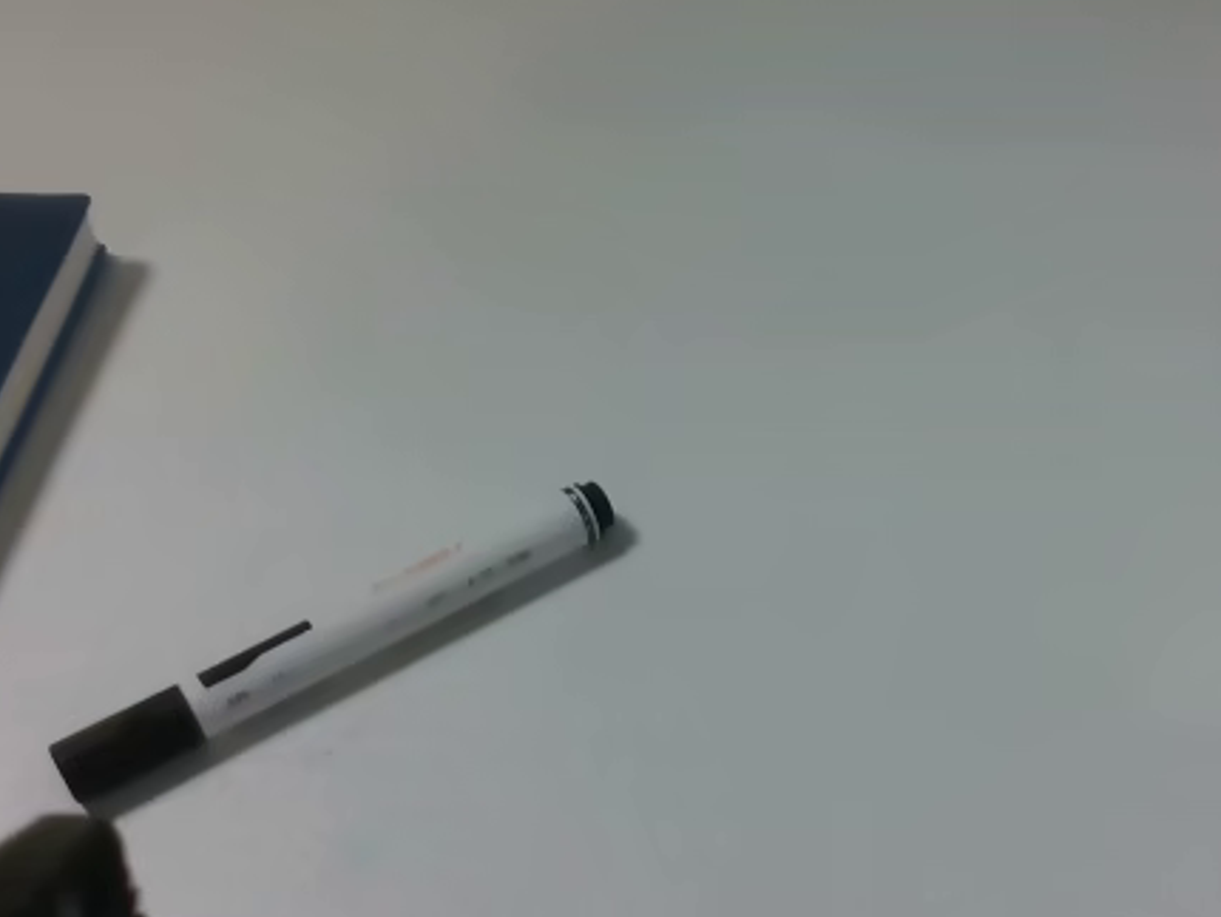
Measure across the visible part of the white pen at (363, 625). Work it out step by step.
Actual size ≈ 14.1 cm
Endpoints: (66, 777), (605, 503)
Size in the image = sqrt((605 - 66)^2 + (777 - 503)^2) = 605 px
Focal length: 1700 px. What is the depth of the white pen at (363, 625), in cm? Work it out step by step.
Depth = focal length * actual size / size in the image = 1700 * 14.1 / 605 = 39.6 cm
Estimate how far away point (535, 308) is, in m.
0.501
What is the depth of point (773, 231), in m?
0.523
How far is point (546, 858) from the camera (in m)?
0.385
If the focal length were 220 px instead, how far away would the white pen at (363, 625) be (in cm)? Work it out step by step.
Depth = focal length * actual size / size in the image = 220 * 14.1 / 605 = 5.1 cm
